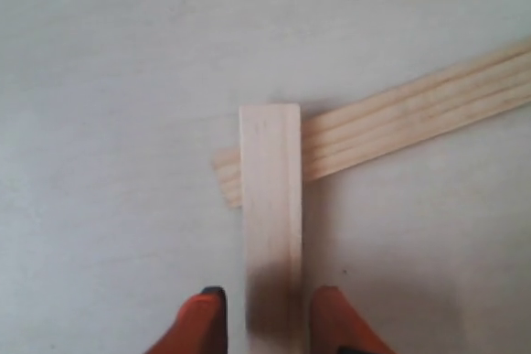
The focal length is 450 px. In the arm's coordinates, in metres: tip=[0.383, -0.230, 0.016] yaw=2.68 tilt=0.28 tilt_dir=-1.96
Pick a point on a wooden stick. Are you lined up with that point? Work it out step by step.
Wooden stick: at (478, 89)
Going straight down, the gripper lands at: (272, 310)
Offset right in the picture ≈ 0.062 m
Offset up in the picture ≈ 0.064 m
Picture right, in the arm's axes = (cos(yaw), sin(yaw)) = (cos(2.68), sin(2.68)) = (-0.895, 0.445)
Picture up, in the arm's axes = (-sin(yaw), cos(yaw)) = (-0.445, -0.895)
Move = offset right * picture right + offset up * picture up = 0.062 * (-0.895, 0.445) + 0.064 * (-0.445, -0.895) = (-0.084, -0.030) m
New position = tip + move = (0.383, -0.230) + (-0.084, -0.030) = (0.299, -0.260) m
Length of the move = sqrt((-0.084)^2 + (-0.030)^2) = 0.089 m
Lined up (within 0.02 m)? 0.089 >= 0.02, so no
